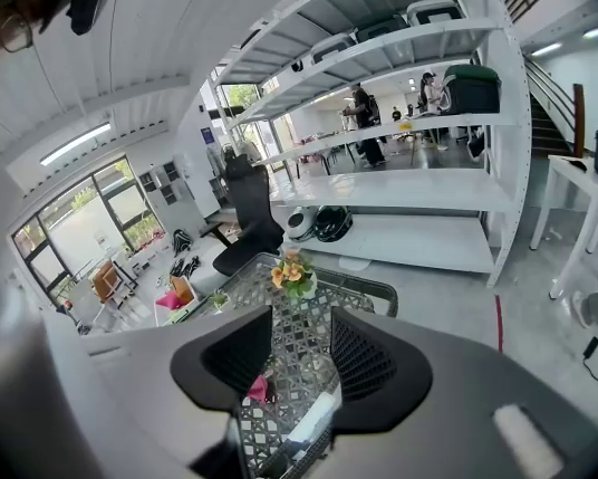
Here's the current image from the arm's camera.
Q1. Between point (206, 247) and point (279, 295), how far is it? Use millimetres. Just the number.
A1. 2881

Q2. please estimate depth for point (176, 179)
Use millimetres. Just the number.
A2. 3263

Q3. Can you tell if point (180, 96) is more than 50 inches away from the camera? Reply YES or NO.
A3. YES

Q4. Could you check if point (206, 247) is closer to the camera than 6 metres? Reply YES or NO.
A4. YES

